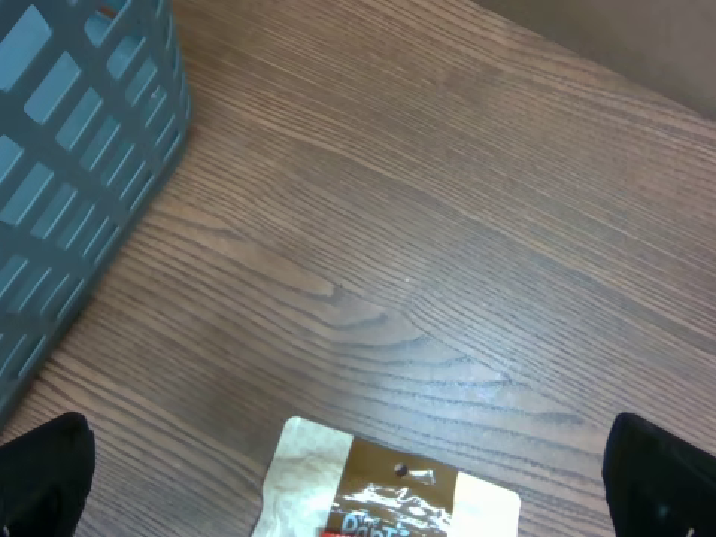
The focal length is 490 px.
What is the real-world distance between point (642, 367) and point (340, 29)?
0.329 metres

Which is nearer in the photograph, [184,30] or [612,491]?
[612,491]

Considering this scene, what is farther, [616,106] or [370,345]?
[616,106]

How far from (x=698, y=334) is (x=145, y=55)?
38.9cm

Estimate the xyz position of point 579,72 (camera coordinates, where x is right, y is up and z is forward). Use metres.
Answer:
(0.172, 0.153, 0.381)

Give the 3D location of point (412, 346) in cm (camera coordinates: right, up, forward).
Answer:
(3.6, -5.2, 32.5)

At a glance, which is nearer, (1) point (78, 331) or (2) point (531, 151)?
(1) point (78, 331)

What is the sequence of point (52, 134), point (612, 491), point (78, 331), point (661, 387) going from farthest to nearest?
1. point (661, 387)
2. point (78, 331)
3. point (52, 134)
4. point (612, 491)

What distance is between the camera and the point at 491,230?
0.347 meters

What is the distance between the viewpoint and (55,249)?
226 millimetres

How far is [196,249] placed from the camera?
326 mm

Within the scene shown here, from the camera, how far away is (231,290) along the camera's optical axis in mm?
322

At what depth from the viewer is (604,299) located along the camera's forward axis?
13.54 inches

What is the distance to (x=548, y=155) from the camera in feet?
1.193

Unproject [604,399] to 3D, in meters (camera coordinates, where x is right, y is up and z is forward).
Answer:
(0.165, -0.088, 0.329)

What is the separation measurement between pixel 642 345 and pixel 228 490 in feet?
0.957

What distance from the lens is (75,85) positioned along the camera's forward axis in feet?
0.621

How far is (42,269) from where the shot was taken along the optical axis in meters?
0.222

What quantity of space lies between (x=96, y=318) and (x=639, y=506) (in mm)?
314

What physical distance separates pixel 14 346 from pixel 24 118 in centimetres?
12.4

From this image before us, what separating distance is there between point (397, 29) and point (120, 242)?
0.259 metres

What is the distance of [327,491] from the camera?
0.290 meters

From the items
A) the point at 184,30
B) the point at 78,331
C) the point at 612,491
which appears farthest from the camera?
the point at 184,30
